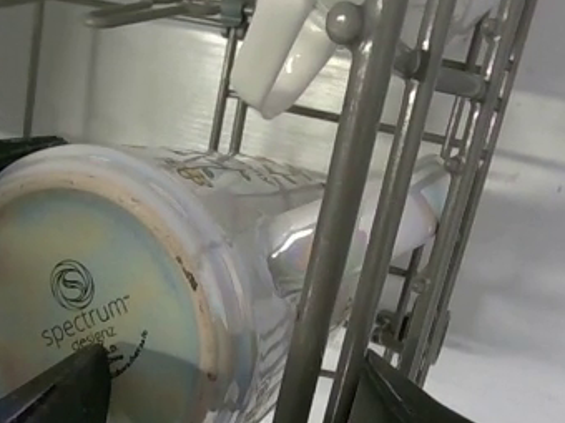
Operator: From the viewpoint of this shot, is point x=559, y=15 under 700 millimetres away? Answer yes or no.
Robot: yes
Operator: How far from the camera would you say point x=549, y=77 is? Roughly is fine. Write numbers in words.
Robot: two hundred ninety-two millimetres
Operator: How far into the scene is point x=522, y=352, counting from the camera? Roughly is fine. Write numbers in words.
Robot: three hundred six millimetres
Operator: What distance is point x=263, y=347 from the camera at? Roughly is fine. Write numbers in words.
Robot: one hundred forty-eight millimetres
